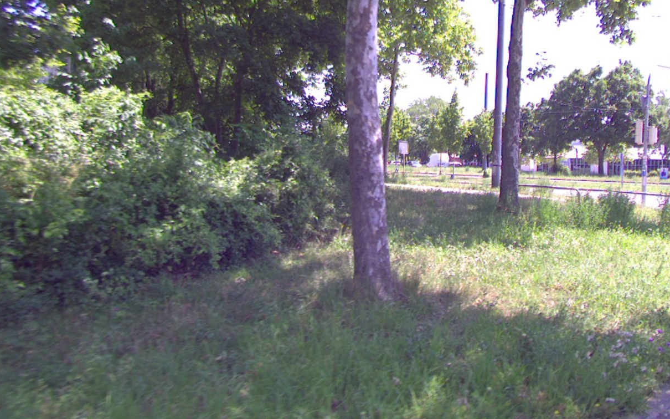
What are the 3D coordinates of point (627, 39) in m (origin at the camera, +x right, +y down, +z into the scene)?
(7.84, -4.37, 14.08)

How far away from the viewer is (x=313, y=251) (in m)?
7.86

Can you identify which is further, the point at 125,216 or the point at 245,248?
the point at 245,248

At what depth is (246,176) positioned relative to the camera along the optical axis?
27.2ft

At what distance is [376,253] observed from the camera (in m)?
7.76

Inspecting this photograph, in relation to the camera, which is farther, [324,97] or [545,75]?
[324,97]

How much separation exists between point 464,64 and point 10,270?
2757 cm

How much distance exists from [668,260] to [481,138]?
144ft

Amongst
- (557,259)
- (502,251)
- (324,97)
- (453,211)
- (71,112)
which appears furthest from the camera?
(324,97)

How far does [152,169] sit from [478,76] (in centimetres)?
2505

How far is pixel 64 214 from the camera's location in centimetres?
499

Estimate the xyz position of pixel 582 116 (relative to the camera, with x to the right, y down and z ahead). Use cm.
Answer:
(2612, -937, 5611)

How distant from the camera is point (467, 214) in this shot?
39.5ft

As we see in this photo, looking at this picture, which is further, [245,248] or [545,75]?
[545,75]

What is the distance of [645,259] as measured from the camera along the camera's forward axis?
662 centimetres

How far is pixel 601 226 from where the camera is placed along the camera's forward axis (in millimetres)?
9442

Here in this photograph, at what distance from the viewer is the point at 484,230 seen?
9.42m

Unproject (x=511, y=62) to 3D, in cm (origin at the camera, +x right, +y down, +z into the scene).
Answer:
(437, -347, 1317)

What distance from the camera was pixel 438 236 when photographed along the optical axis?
28.2 ft

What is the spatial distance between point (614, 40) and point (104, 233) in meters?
14.0

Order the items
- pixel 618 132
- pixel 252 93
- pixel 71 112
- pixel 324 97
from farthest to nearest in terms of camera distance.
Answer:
1. pixel 618 132
2. pixel 324 97
3. pixel 252 93
4. pixel 71 112

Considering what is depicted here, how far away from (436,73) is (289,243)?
81.9 feet

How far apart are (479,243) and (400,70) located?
77.5 feet
